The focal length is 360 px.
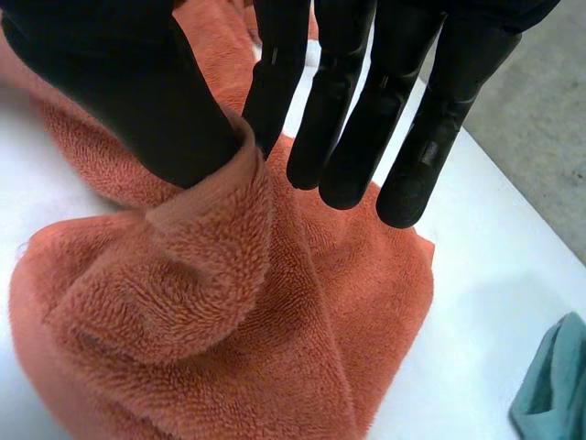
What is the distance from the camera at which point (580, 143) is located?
538mm

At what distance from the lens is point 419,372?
239 millimetres

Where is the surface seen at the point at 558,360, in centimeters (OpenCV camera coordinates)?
(22.6, 12.1, 30.1)

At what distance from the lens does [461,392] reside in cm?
24.7

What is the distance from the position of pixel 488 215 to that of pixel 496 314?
0.17 metres

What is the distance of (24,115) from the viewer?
205mm

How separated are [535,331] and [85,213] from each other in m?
0.40

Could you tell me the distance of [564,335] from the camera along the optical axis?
0.34 metres

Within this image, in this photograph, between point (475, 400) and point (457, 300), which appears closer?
point (475, 400)

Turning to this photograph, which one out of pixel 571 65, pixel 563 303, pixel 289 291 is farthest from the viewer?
pixel 571 65

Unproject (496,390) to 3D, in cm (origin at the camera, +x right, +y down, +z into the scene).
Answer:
(15.5, 12.9, 26.7)

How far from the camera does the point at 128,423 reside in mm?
122

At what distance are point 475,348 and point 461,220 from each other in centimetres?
16.8

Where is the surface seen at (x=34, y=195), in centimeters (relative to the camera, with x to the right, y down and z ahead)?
(-13.0, -1.1, 18.2)

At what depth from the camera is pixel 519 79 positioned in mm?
582

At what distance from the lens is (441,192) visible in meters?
0.42

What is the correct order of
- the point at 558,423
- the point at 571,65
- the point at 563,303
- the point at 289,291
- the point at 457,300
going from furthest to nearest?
the point at 571,65 > the point at 563,303 > the point at 457,300 > the point at 558,423 > the point at 289,291

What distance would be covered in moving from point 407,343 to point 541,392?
0.477 ft

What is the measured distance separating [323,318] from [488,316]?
22.0 centimetres

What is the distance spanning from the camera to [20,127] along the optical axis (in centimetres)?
20.0

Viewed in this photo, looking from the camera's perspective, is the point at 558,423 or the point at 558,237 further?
the point at 558,237

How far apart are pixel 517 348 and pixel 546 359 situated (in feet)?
0.08

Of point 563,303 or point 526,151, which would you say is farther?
point 526,151
